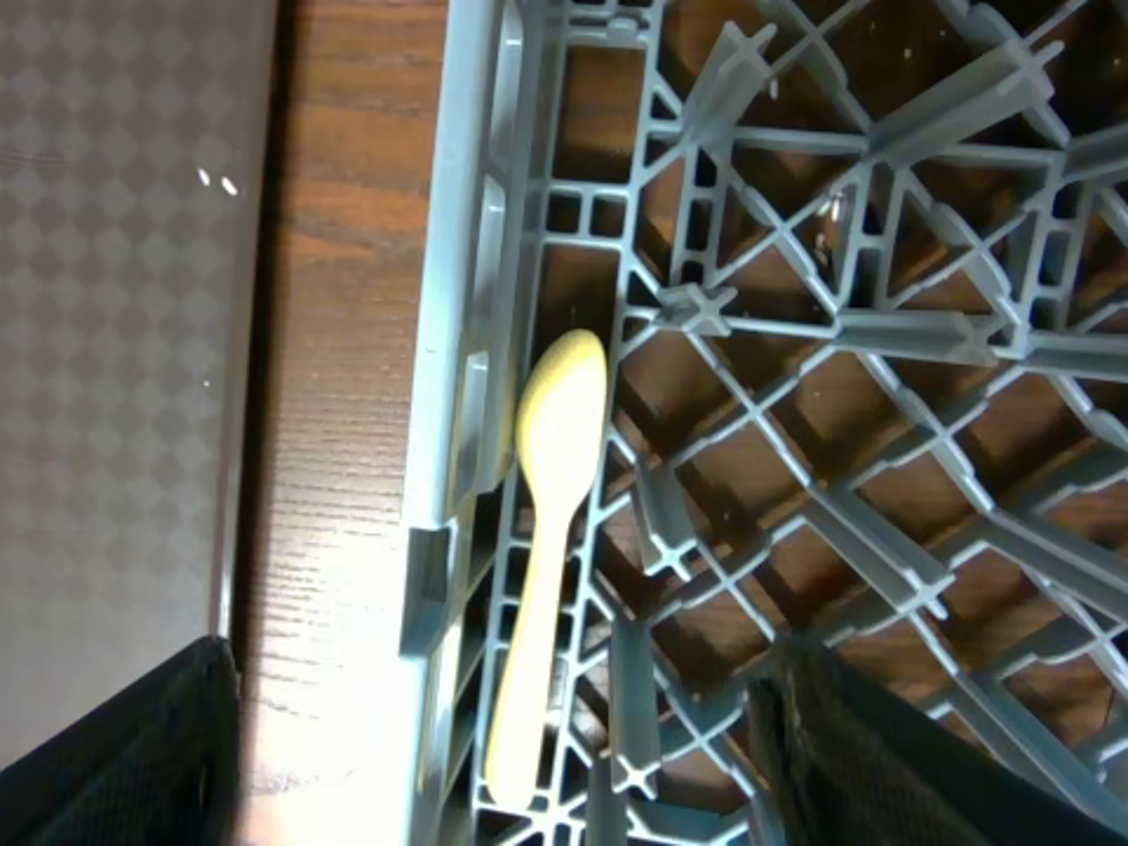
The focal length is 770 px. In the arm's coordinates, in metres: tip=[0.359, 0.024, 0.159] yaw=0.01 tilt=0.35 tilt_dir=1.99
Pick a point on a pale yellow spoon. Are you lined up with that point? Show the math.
Pale yellow spoon: pixel (565, 403)
Going straight down, the gripper lands at: (552, 493)
Offset right in the image ≈ 0.003 m
Offset up in the image ≈ 0.026 m
Image right, in the arm's axes = (cos(yaw), sin(yaw)) = (cos(0.01), sin(0.01)) = (1.000, 0.010)
Image up, in the arm's axes = (-sin(yaw), cos(yaw)) = (-0.010, 1.000)
Move = offset right * image right + offset up * image up = 0.003 * (1.000, 0.010) + 0.026 * (-0.010, 1.000) = (0.003, 0.026) m
Goal = tip + move = (0.359, 0.024) + (0.003, 0.026) = (0.362, 0.050) m
Distance to move = sqrt(0.003^2 + 0.026^2) = 0.026 m
Lined up (within 0.02 m)? 0.026 >= 0.02, so no
